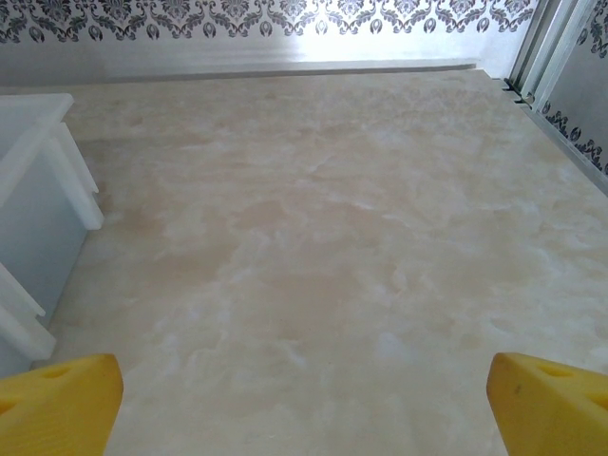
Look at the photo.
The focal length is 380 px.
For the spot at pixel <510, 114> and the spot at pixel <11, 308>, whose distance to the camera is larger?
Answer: The spot at pixel <510, 114>
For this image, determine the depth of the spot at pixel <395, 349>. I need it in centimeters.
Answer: Approximately 19.1cm
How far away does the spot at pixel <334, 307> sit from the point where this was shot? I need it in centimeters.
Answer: Approximately 20.8cm
